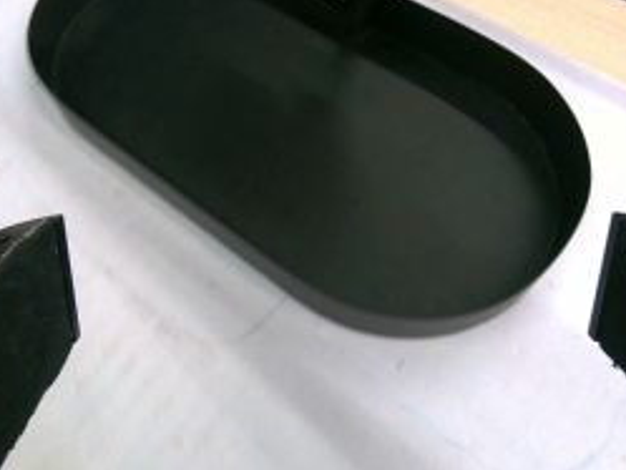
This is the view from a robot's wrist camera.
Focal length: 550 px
is the spot at (260, 250) behind the spot at (21, 71) depth-wise -> No
Check: the spot at (31, 56) nearer than 10 cm to camera? -> No
Need depth of the spot at (247, 287) from the camera. -> 24.1 cm
Give the depth of the spot at (544, 428) relative to the camera. -> 21.8 cm
Distance of the spot at (436, 199) from the lens? -> 25.8 cm
What distance is the spot at (119, 184) from the camera at? -> 26.3 cm
